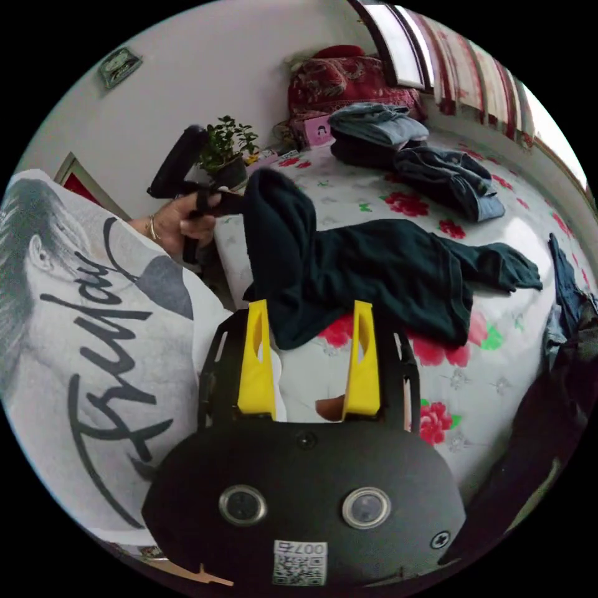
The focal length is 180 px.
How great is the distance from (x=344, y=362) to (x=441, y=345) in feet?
0.749

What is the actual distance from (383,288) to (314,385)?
0.876ft

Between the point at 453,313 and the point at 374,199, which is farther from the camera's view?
the point at 374,199

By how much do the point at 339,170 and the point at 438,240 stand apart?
0.721m

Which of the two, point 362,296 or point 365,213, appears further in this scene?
point 365,213

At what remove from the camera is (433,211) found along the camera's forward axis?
0.483 meters

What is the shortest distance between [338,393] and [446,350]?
0.263 meters

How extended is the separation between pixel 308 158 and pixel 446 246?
3.707ft

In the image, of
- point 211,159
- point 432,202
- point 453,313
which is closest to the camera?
point 453,313

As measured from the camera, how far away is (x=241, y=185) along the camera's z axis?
101.9 cm

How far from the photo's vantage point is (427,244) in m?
0.357

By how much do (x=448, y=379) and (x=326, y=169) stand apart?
1.083 meters

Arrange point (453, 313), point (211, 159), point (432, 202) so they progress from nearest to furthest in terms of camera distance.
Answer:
point (453, 313), point (432, 202), point (211, 159)

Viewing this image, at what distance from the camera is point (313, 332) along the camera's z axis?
0.409 m

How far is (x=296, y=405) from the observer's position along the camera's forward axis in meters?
0.348

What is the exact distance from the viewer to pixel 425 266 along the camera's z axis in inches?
13.47

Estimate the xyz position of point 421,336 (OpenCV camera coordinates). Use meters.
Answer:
(0.272, 0.070, 0.335)

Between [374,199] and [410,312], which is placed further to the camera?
[374,199]

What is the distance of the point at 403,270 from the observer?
1.205 feet

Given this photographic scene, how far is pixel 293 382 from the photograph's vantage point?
373 mm

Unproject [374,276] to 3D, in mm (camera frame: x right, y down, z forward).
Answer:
(181, -71, 401)

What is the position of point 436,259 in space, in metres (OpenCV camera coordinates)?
(0.331, -0.111, 0.340)

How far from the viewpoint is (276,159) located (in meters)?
1.124
